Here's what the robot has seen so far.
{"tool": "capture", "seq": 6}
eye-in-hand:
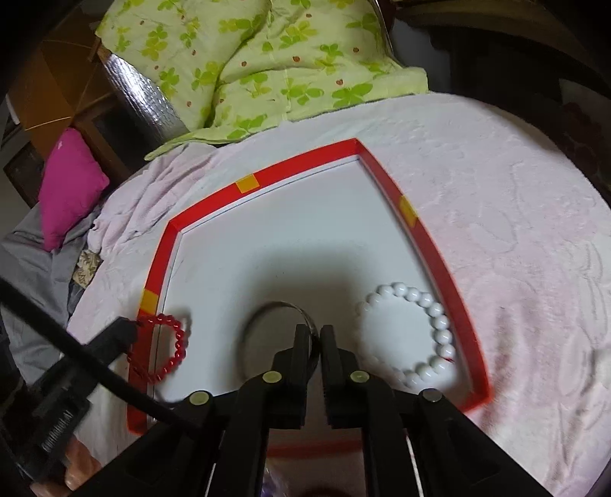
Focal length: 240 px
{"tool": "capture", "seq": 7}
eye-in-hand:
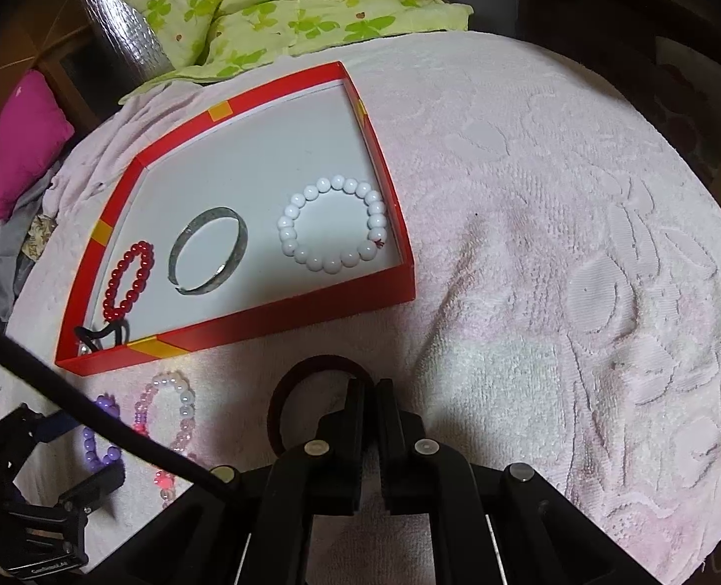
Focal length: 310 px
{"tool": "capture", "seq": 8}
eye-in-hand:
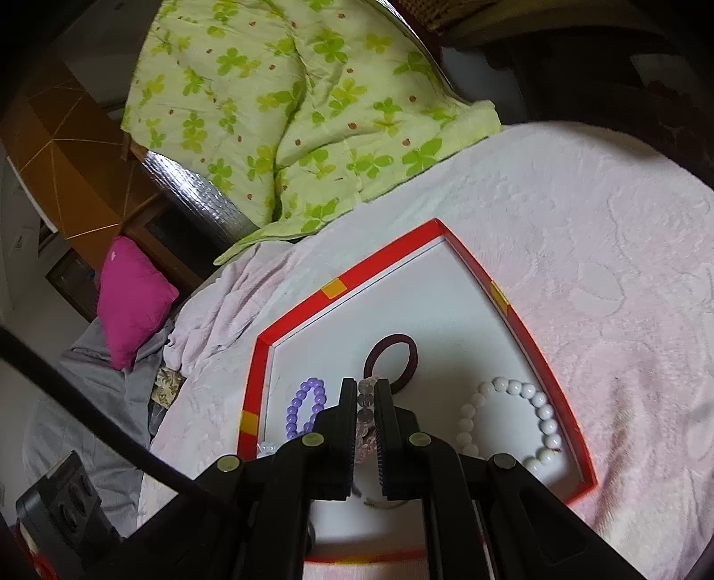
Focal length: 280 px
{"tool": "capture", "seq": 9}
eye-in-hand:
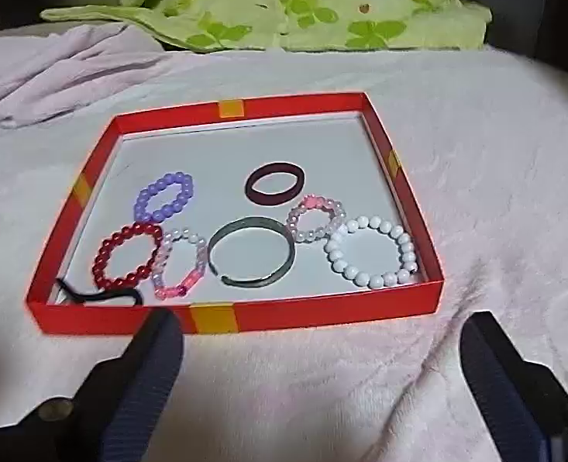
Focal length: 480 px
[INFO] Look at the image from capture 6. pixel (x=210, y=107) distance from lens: 58.9cm
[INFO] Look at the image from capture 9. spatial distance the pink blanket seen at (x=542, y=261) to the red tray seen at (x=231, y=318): 22.8cm
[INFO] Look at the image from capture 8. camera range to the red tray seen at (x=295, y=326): 33.8cm
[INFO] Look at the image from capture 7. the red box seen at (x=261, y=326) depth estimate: 13.7cm
